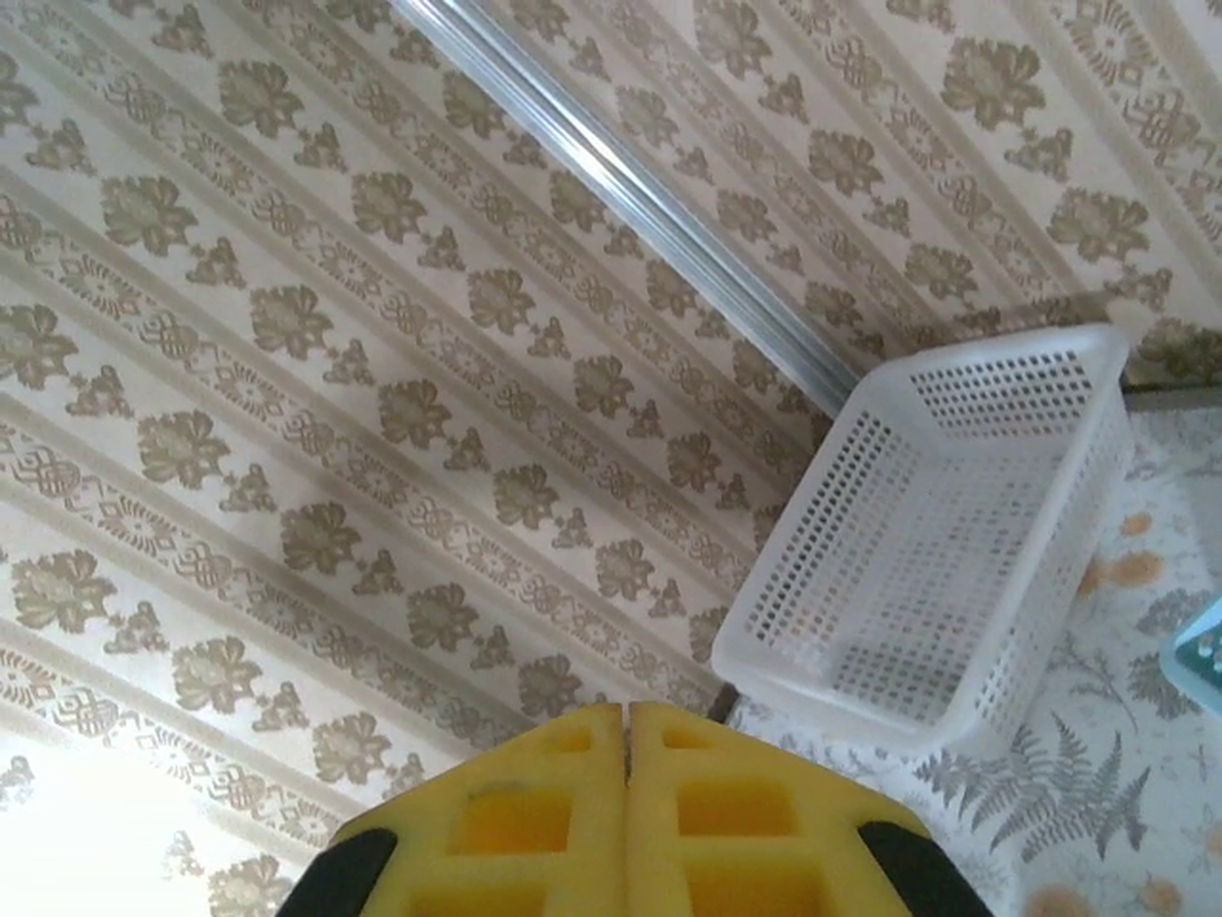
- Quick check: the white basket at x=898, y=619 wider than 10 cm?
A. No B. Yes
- B.
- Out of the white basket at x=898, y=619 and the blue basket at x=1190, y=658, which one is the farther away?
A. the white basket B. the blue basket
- A.
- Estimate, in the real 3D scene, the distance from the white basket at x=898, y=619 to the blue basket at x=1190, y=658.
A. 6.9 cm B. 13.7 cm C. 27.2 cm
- C.
